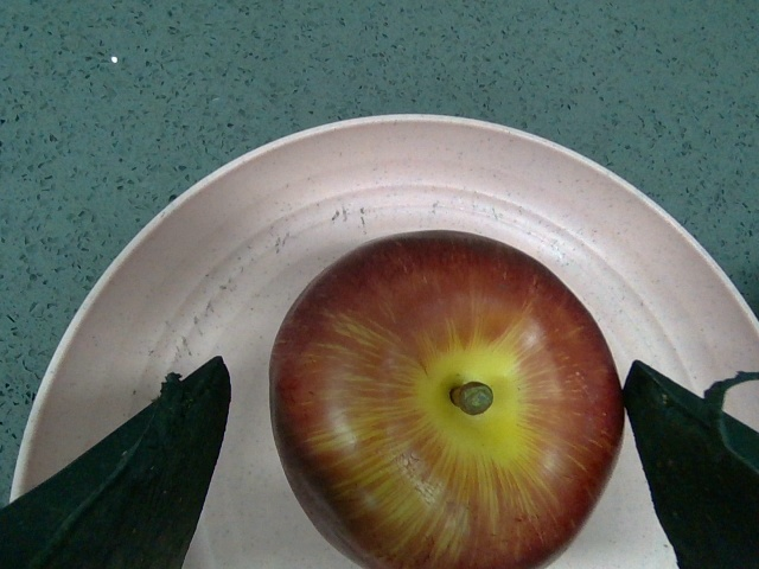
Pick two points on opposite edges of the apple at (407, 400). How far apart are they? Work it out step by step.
Actual span ≈ 7.0 cm
Edge pixels: (270, 400), (620, 400)
Span in the image = 620 - 270 = 350 px
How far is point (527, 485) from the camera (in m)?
0.09
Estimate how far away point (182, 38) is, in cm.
19.6
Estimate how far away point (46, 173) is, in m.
0.17
